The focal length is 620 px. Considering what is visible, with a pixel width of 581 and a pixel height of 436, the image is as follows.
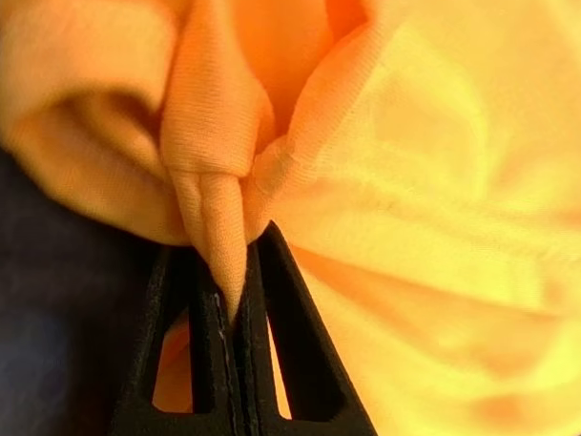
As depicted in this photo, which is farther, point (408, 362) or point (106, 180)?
point (408, 362)

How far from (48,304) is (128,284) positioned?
18mm

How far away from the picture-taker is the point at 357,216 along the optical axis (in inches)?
5.45

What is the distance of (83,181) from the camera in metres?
0.10

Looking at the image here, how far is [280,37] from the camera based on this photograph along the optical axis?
0.374ft

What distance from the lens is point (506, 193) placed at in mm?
166

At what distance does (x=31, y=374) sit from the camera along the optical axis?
0.357ft

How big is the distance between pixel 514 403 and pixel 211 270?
0.430ft

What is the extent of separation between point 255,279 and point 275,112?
0.03 metres

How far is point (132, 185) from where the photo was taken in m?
0.11

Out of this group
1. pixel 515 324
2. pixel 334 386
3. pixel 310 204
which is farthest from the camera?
pixel 515 324

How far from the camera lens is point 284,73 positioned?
4.60 inches

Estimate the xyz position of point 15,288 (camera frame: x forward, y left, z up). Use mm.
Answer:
(104, 49, -13)

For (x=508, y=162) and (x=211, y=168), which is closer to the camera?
(x=211, y=168)

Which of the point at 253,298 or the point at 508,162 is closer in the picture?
the point at 253,298

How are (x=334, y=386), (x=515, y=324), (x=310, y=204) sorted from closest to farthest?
(x=334, y=386) < (x=310, y=204) < (x=515, y=324)

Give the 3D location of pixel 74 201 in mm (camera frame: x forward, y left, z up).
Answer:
(106, 38, 3)

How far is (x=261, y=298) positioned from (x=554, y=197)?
0.327ft

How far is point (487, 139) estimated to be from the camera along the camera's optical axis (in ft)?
0.52

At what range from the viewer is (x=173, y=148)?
0.338 feet

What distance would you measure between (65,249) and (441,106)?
8.7 cm

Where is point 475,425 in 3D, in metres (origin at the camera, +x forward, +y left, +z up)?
(0.190, -0.052, -0.060)
